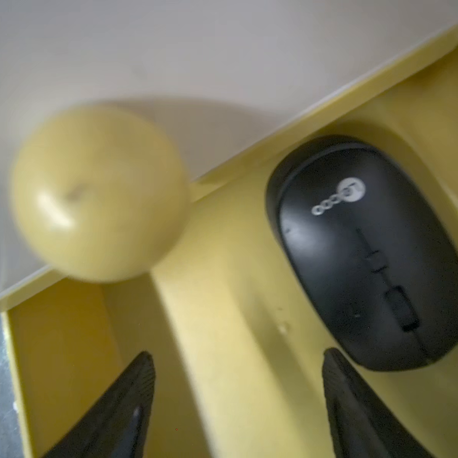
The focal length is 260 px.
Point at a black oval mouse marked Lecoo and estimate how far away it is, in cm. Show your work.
Location: (358, 228)
Opposite edges: (305, 291), (434, 214)
Span in pixels = sqrt((434 - 305)^2 + (291 - 214)^2) = 150 px
Real span: about 5.7 cm
Distance from the camera = focal length * real span / span in pixels = 260 * 5.7 / 150 = 9.9 cm
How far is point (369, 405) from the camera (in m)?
0.068
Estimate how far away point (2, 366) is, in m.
0.180
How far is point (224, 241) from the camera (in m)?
0.147
